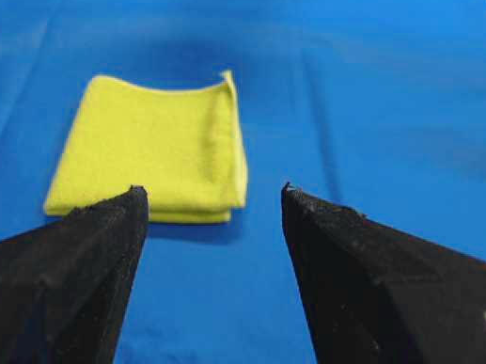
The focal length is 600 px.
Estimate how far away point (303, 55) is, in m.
0.620
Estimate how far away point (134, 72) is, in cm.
59.2
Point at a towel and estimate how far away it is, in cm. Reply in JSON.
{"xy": [151, 157], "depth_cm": 48.4}
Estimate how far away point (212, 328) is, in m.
0.395
